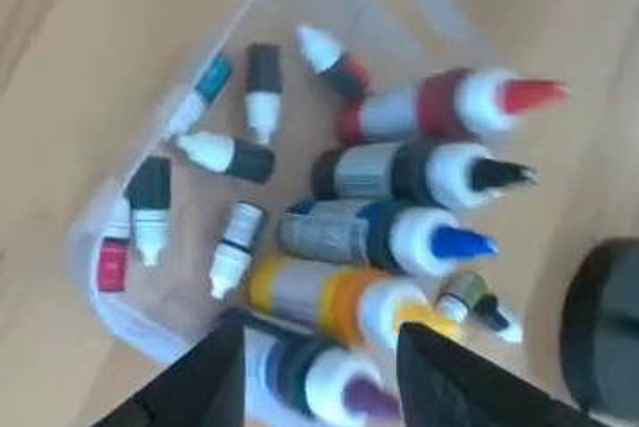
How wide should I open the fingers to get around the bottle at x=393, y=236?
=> 29 millimeters
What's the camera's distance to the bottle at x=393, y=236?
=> 242 millimeters
